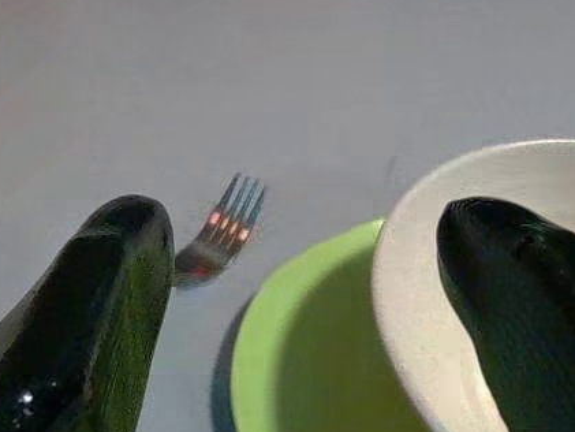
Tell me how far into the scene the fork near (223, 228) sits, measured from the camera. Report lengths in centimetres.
26.8 centimetres
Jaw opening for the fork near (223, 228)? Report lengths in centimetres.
2.2 centimetres
